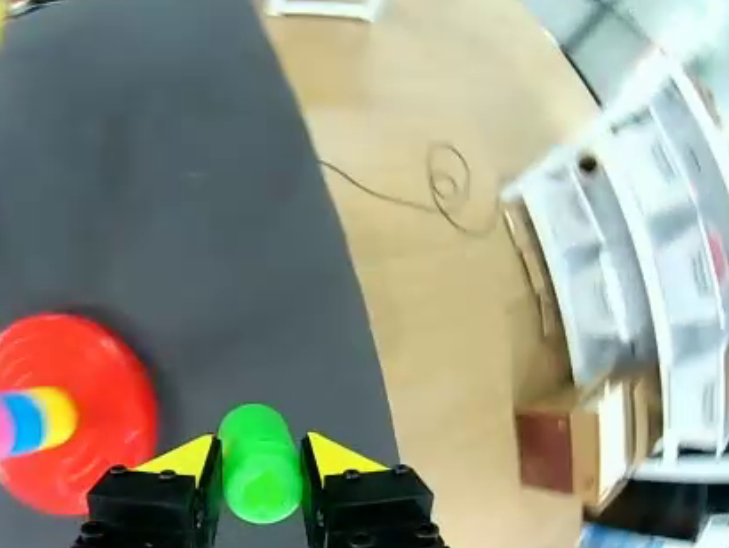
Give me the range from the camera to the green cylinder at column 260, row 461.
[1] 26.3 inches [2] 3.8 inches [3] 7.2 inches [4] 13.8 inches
[2]
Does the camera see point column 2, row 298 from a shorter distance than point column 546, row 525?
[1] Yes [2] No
[1]
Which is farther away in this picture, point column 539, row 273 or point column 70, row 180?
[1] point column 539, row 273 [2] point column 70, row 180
[1]
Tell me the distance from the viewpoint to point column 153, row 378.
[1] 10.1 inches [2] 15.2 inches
[1]
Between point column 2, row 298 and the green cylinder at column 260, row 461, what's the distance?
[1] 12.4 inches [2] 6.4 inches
[1]
